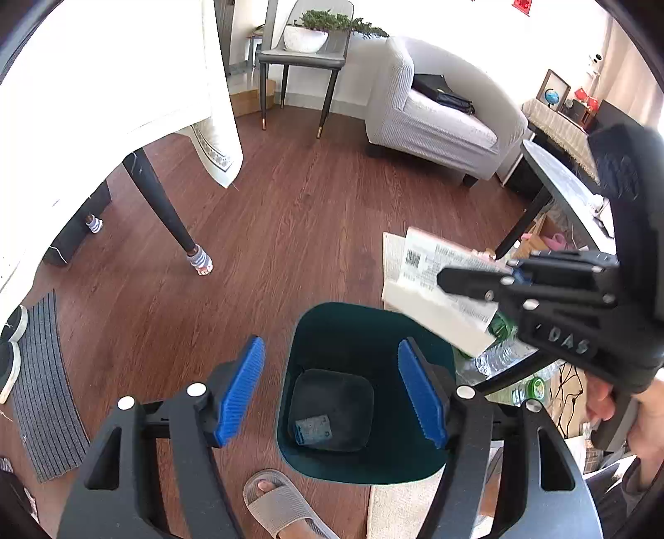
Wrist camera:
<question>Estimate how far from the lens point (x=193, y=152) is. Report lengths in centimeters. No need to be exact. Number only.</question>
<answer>95</answer>
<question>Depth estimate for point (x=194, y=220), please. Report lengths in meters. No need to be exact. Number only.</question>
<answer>0.73</answer>
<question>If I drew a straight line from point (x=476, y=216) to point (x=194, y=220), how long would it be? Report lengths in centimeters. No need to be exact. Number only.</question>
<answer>118</answer>
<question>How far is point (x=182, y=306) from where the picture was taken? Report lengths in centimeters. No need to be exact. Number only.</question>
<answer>57</answer>
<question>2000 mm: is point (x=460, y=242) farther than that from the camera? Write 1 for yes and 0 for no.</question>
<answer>0</answer>
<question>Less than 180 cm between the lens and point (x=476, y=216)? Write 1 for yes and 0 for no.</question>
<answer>1</answer>
